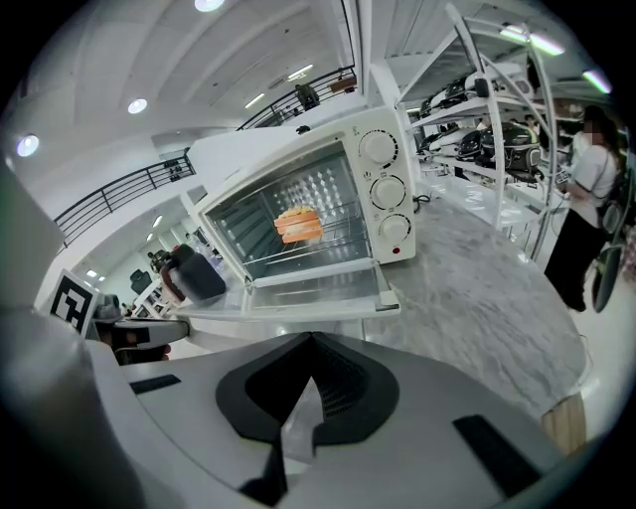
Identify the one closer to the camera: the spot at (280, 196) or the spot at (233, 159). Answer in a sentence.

Comparing the spot at (280, 196) with the spot at (233, 159), the nearer to the camera is the spot at (280, 196).

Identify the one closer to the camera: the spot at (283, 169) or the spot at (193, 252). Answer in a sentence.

Comparing the spot at (283, 169) with the spot at (193, 252), the nearer to the camera is the spot at (283, 169).

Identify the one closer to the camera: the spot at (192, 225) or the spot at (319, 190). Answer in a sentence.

Comparing the spot at (192, 225) with the spot at (319, 190), the nearer to the camera is the spot at (319, 190).

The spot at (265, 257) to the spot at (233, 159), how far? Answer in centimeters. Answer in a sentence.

The 3D distance between the spot at (265, 257) and the spot at (233, 159) comes to 434.1 centimeters.

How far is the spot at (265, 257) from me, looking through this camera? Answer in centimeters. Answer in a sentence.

The spot at (265, 257) has a depth from the camera of 45.0 centimeters.

